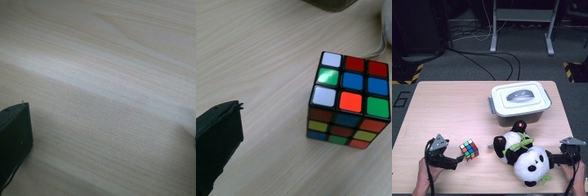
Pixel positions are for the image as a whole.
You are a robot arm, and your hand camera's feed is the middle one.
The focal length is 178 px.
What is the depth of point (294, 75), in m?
0.21
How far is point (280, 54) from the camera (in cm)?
22.6
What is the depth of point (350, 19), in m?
0.28
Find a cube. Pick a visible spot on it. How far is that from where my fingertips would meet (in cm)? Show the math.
Where the fingertips would meet: pixel (327, 109), depth ≈ 11.4 cm
Cube: pixel (349, 107), depth ≈ 12.0 cm
Forward = object depth − fingertip depth = 12.0 − 11.4 = 0.6 cm
Right of the fingertips ≈ 1.6 cm
Down from the fingertips ≈ -0.1 cm
Total distance = √(forward² + right² + down²) = √(0.6² + 1.6² + (-0.1)²) = 1.7 cm
